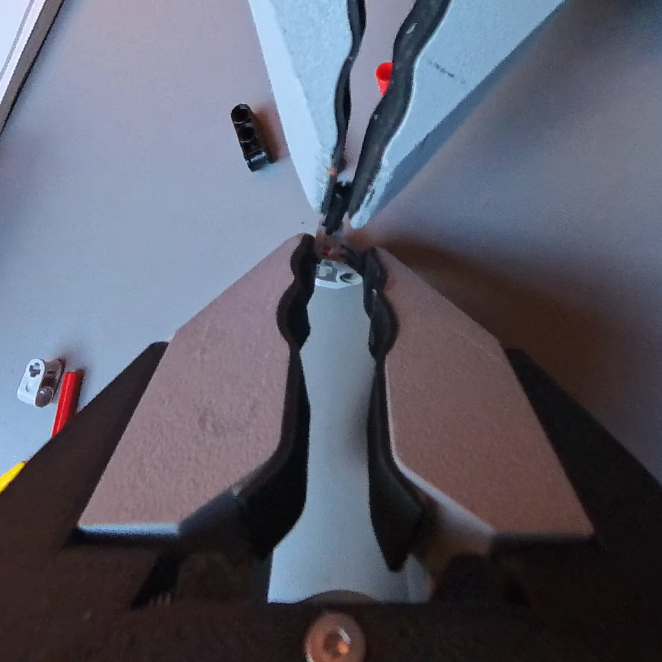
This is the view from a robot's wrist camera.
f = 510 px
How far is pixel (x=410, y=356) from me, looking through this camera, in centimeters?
9.2 cm.
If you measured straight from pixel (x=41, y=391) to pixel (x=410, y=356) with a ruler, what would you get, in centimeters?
13.6 cm.
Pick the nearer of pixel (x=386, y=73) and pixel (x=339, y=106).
Pixel (x=339, y=106).
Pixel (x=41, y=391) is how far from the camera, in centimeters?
17.1 cm.
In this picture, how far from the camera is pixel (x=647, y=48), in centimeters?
14.2 cm.
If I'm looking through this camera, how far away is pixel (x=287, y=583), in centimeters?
14.6 cm.
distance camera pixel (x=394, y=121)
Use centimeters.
10.0 cm.
